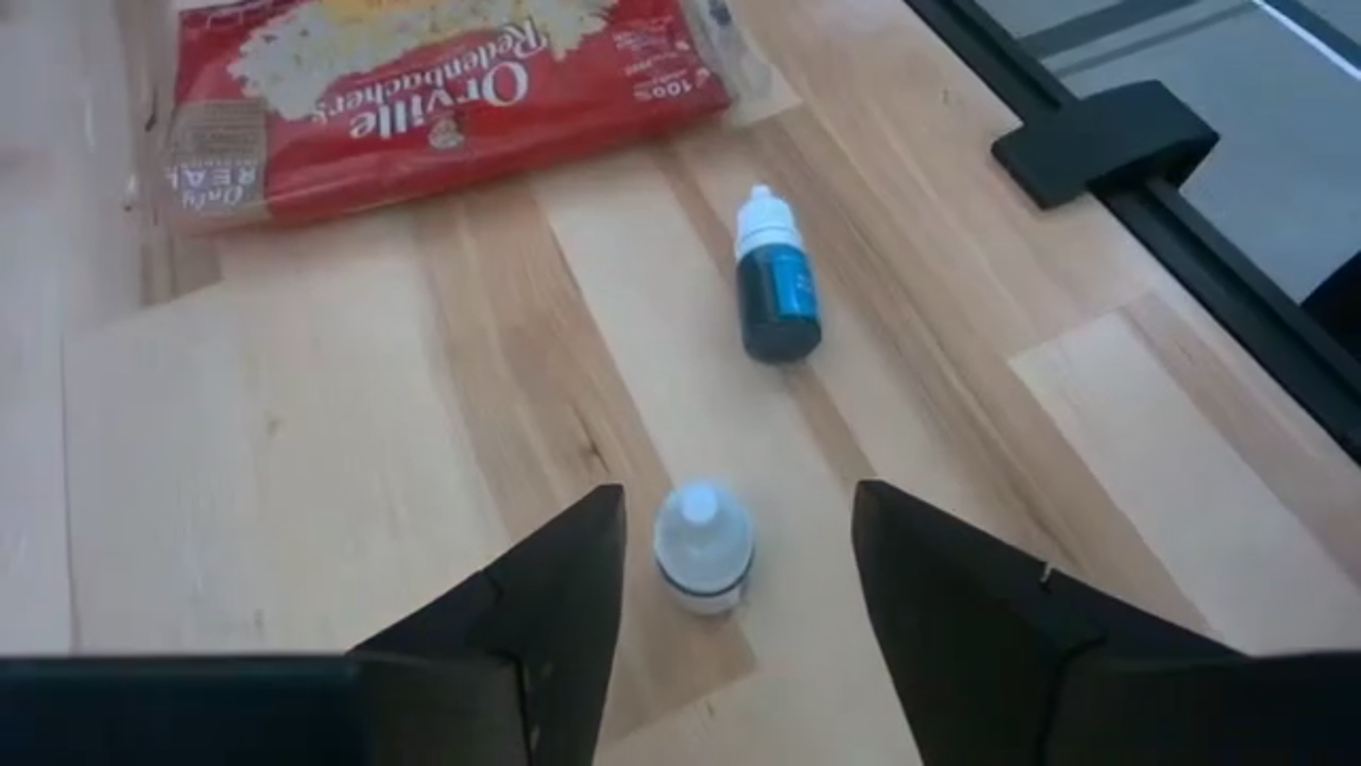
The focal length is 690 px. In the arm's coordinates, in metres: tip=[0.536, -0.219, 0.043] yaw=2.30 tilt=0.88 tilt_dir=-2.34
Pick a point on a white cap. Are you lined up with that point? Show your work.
White cap: at (702, 545)
Going straight down, the gripper lands at: (748, 555)
Error right in the picture ≈ -0.008 m
Error up in the picture ≈ 0.000 m
Picture right, in the arm's axes = (cos(yaw), sin(yaw)) = (cos(2.30), sin(2.30)) = (-0.666, 0.746)
Picture up, in the arm's axes = (-sin(yaw), cos(yaw)) = (-0.746, -0.666)
Move = error right × picture right + error up × picture up = -0.008 × (-0.666, 0.746) + 0.000 × (-0.746, -0.666) = (0.005, -0.006) m
Target = tip + move = (0.536, -0.219) + (0.005, -0.006) = (0.541, -0.225) m
Length of the move = √(0.005² + (-0.006)²) = 0.008 m
Lined up (within 0.02 m)? 0.008 < 0.02, so yes
